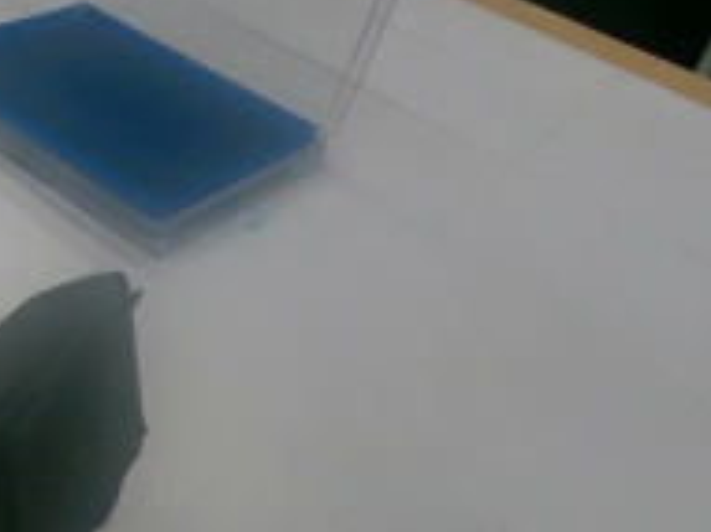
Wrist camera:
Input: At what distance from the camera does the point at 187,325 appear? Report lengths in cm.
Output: 23.9 cm.
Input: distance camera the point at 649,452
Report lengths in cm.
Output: 23.3 cm.
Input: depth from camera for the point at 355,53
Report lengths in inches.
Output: 12.0 in.
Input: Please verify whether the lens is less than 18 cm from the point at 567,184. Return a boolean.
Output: False
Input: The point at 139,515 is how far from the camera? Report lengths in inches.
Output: 7.4 in.
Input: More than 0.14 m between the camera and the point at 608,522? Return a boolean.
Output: True
